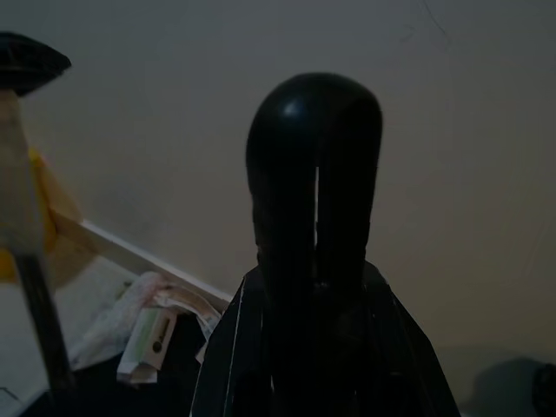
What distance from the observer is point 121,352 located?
539 mm

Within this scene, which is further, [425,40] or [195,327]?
[195,327]

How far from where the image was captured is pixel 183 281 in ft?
1.99

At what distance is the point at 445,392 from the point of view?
6.0 centimetres

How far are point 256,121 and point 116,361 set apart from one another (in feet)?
1.90

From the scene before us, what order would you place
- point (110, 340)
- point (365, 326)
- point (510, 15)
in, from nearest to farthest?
point (365, 326) → point (510, 15) → point (110, 340)

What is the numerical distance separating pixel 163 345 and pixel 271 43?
1.532 feet

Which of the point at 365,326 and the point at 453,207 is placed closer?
the point at 365,326

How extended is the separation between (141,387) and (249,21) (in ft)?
1.63

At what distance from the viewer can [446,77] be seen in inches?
10.63

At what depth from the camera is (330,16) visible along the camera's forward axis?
28.4cm

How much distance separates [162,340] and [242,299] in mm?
542

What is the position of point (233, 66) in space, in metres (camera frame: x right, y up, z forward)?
(-0.040, 0.138, 0.348)

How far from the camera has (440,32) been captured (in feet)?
0.84

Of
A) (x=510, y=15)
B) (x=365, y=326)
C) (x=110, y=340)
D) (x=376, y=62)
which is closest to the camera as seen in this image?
(x=365, y=326)

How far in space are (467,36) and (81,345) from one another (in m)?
0.60

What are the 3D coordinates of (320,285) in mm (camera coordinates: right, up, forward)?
(9, -15, 65)

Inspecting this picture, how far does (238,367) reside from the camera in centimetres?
6.1

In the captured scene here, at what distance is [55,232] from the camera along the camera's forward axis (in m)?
0.76

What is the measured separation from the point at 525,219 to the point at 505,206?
20mm

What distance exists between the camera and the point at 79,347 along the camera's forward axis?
52.1 centimetres

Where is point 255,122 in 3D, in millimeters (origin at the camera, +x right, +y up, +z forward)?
(-3, 14, 61)

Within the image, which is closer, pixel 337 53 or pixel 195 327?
pixel 337 53
